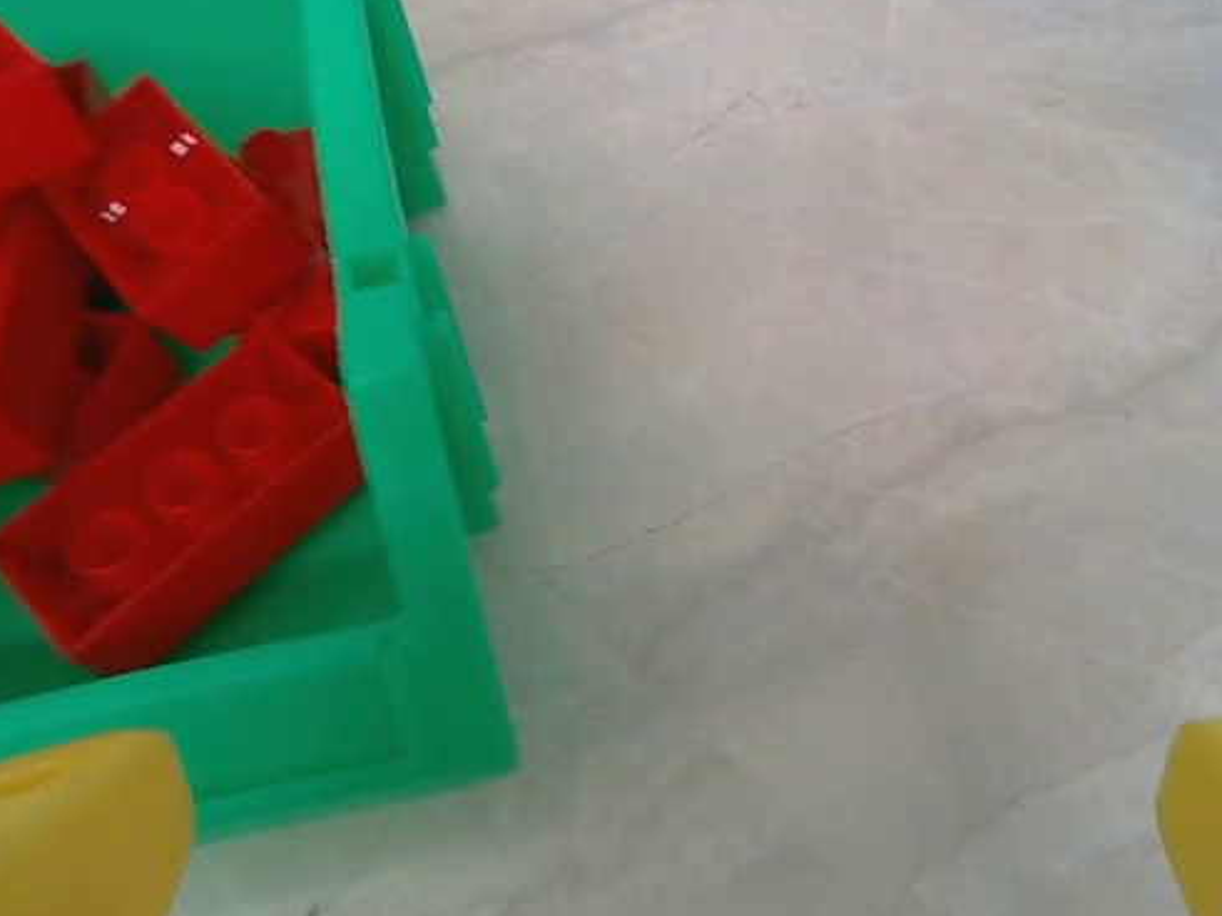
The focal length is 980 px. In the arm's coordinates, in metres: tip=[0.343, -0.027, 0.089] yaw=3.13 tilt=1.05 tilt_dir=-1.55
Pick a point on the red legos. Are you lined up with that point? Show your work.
Red legos: pixel (145, 382)
Where the gripper would land if lowered straight down: (695, 897)
Gap right in the picture ≈ -0.110 m
Gap up in the picture ≈ 0.095 m
Picture right, in the arm's axes = (cos(yaw), sin(yaw)) = (cos(3.13), sin(3.13)) = (-1.000, 0.012)
Picture up, in the arm's axes = (-sin(yaw), cos(yaw)) = (-0.012, -1.000)
Move = gap right * picture right + gap up * picture up = -0.110 * (-1.000, 0.012) + 0.095 * (-0.012, -1.000) = (0.109, -0.096) m
Goal = tip + move = (0.343, -0.027) + (0.109, -0.096) = (0.452, -0.123) m
Length of the move = sqrt(0.109^2 + (-0.096)^2) = 0.145 m
Lined up (within 0.02 m)? 0.145 >= 0.02, so no
